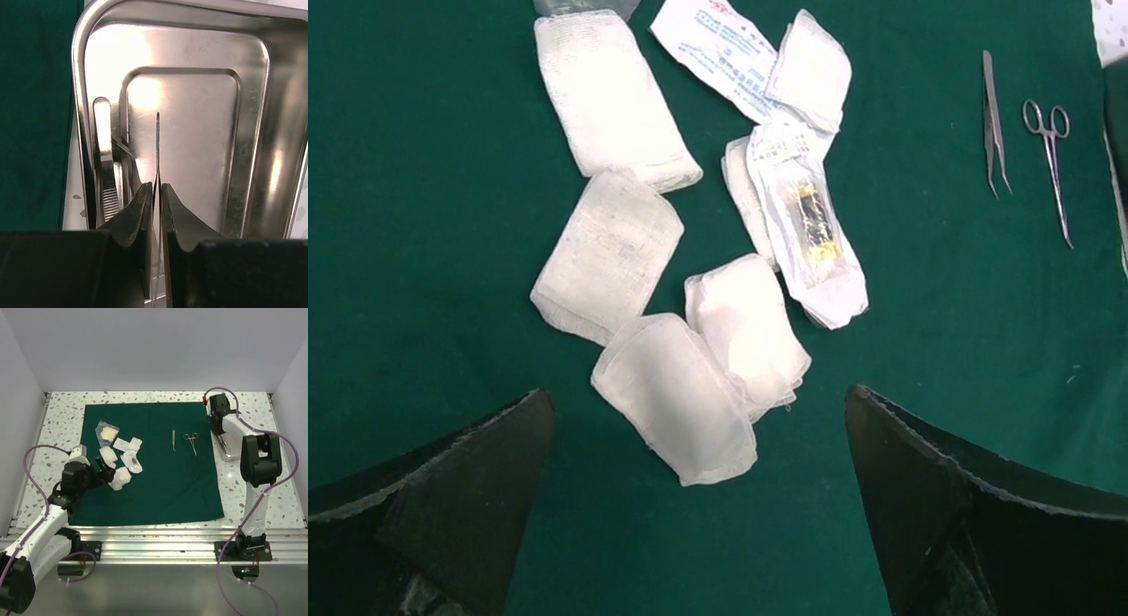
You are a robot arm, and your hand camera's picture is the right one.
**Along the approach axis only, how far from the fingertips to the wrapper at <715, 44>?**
Around 19.3 centimeters

